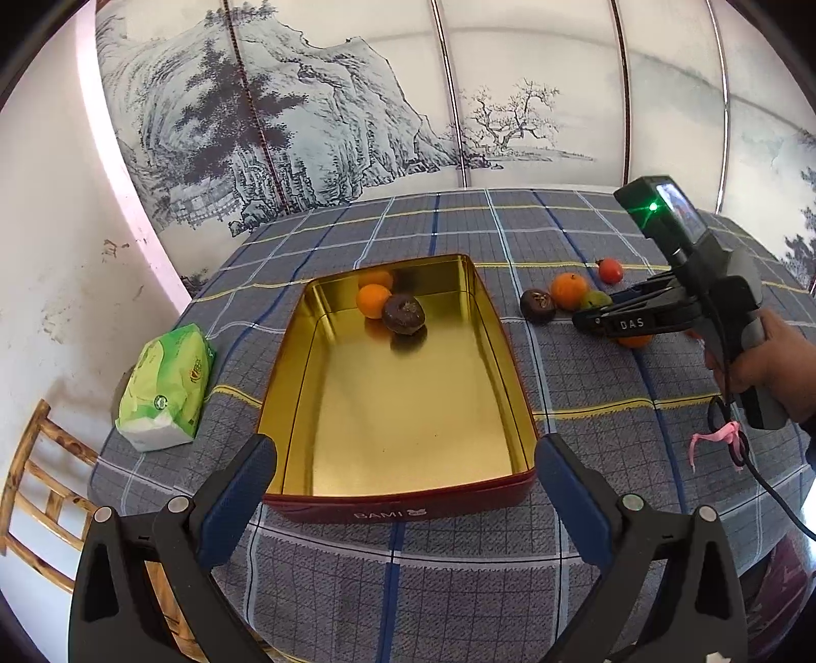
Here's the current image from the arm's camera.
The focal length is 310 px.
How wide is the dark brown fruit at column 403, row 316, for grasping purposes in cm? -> 4.1 centimetres
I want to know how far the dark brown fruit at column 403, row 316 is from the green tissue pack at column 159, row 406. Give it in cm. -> 25.9 centimetres
